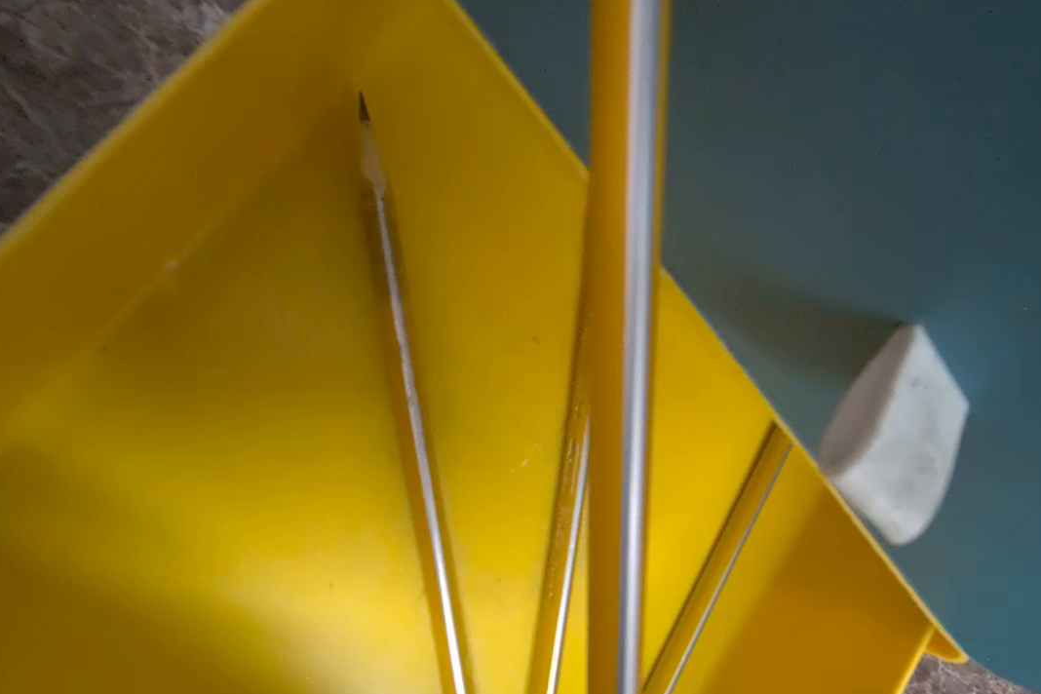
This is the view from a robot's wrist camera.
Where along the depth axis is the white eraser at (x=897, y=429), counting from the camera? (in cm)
8.0

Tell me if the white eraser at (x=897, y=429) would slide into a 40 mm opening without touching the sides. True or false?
true

